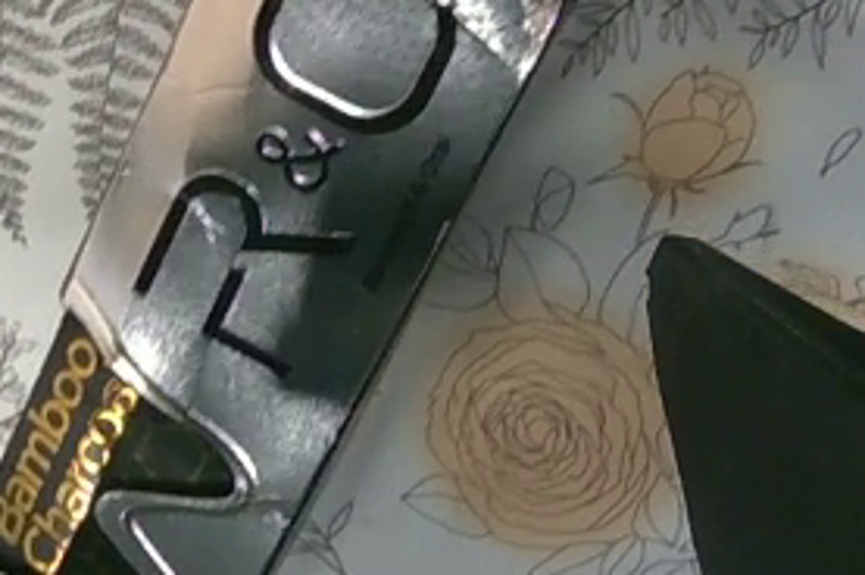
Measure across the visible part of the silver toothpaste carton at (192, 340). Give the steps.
Real size ≈ 4.6 cm
Edges: (67, 286), (354, 411)
Size in pixels = √((354 - 67)² + (411 - 286)²) = 313 px
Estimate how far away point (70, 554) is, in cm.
18.8
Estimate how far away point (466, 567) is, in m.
0.214
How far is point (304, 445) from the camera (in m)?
0.174
